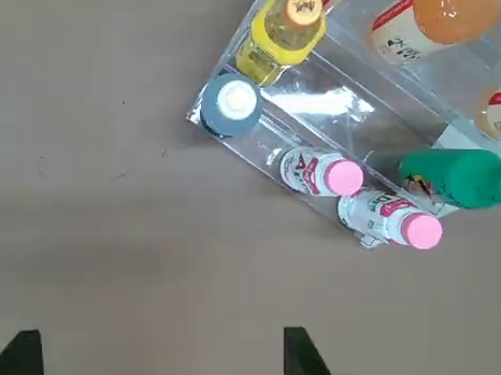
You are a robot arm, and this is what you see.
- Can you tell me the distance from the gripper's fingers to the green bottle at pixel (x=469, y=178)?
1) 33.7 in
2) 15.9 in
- 2) 15.9 in
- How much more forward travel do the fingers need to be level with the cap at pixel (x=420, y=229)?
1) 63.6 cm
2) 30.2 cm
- 2) 30.2 cm
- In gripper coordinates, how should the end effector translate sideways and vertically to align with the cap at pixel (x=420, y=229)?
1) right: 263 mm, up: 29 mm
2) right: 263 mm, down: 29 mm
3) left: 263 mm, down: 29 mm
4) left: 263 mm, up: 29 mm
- 2) right: 263 mm, down: 29 mm
